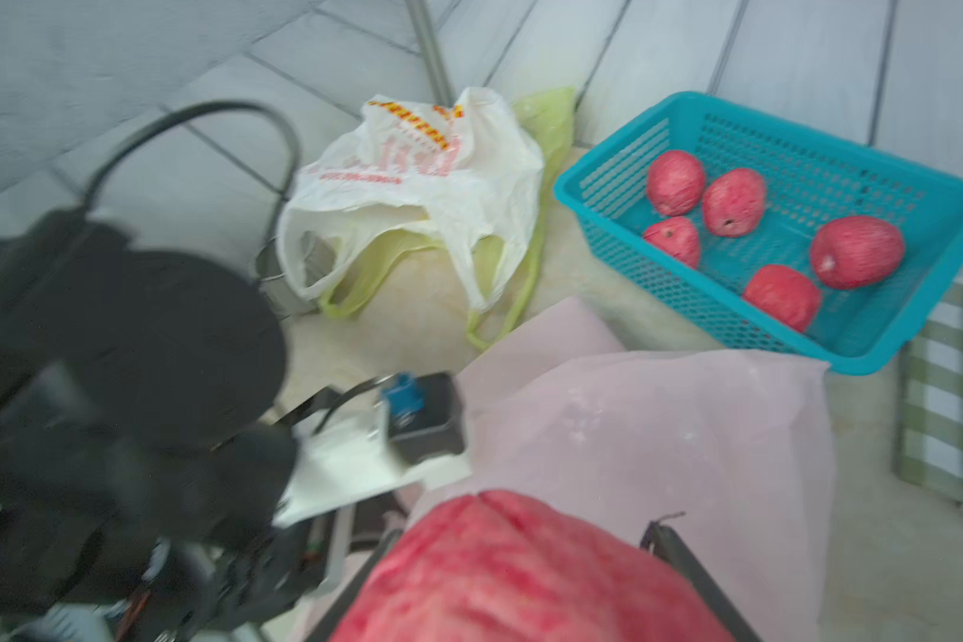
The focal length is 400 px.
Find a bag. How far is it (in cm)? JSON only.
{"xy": [431, 177], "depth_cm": 44.8}
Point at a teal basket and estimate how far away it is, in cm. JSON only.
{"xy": [831, 177], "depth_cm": 43.9}
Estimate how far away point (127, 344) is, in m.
0.102
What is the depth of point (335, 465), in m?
0.180
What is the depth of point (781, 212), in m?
0.495
